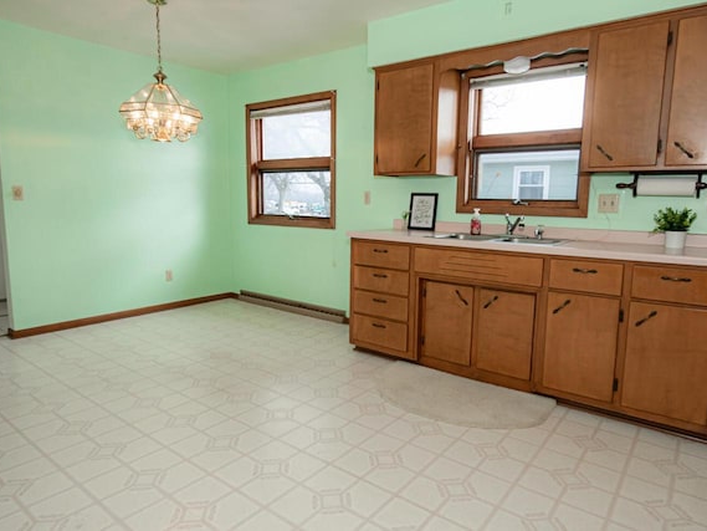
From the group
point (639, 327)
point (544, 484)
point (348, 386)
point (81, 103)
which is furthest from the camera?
point (81, 103)

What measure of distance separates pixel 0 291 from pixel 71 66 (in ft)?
9.24

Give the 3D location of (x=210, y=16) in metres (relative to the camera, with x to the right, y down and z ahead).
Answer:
(-1.06, -1.86, 3.44)

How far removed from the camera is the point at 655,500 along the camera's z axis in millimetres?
1832

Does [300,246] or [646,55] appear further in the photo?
[300,246]

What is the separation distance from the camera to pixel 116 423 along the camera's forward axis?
2.49 m

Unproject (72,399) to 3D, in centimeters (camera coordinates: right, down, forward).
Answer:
(-167, 80, 277)

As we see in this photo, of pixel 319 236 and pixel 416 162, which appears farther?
pixel 319 236

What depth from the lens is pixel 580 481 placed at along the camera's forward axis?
195 centimetres

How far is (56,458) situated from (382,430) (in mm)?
1546

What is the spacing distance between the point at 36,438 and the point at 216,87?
3988mm

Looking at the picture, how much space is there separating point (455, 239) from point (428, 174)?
623 mm

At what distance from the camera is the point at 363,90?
404 centimetres

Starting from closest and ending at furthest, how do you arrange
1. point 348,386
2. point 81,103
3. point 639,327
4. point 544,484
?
point 544,484 → point 639,327 → point 348,386 → point 81,103

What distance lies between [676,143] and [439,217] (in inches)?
65.6

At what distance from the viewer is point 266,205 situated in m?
5.20

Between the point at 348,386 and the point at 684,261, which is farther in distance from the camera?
the point at 348,386

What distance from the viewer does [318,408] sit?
2.64m

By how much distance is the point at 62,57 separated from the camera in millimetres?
3979

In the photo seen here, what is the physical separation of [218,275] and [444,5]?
370 centimetres

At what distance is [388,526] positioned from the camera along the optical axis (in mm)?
1696

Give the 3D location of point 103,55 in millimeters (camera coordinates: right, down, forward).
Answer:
(-2260, -1903, 4206)

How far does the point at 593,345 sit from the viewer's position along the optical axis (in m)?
2.50
